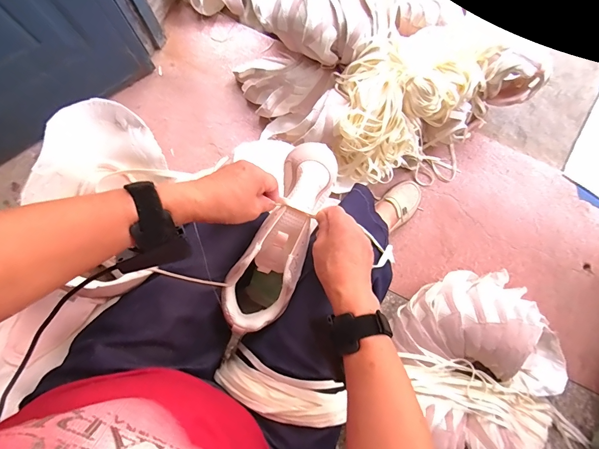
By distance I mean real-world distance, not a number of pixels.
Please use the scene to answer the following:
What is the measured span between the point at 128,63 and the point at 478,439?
1180 millimetres

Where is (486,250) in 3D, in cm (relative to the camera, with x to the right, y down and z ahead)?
(48.5, 6.7, 89.3)

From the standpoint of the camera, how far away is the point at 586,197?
92.3cm

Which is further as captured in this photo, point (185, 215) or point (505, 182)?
point (505, 182)

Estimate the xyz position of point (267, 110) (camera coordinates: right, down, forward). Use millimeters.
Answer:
(-83, -293, 886)

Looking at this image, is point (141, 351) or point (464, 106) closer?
point (141, 351)

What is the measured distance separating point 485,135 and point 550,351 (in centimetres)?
57.1

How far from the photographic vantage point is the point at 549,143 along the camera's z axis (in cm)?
97.0

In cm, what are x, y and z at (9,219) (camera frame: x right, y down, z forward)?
(-20.4, -0.4, 24.2)

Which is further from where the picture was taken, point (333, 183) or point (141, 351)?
point (333, 183)

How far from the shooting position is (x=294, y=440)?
38.2 cm

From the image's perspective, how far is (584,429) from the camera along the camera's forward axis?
819mm

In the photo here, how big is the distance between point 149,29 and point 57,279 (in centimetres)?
85.9

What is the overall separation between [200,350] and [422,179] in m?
0.72

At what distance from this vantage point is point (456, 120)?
0.81m

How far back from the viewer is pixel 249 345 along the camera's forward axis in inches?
17.62

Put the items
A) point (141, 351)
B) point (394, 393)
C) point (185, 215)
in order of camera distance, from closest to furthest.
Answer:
1. point (394, 393)
2. point (185, 215)
3. point (141, 351)

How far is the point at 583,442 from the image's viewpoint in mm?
814

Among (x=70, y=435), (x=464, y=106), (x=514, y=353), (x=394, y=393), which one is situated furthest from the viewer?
(x=464, y=106)

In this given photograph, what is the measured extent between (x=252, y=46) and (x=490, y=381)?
1.03 meters

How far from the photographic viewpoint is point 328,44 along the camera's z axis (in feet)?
2.45

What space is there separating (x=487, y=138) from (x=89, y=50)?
3.381 feet

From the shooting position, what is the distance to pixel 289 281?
415mm
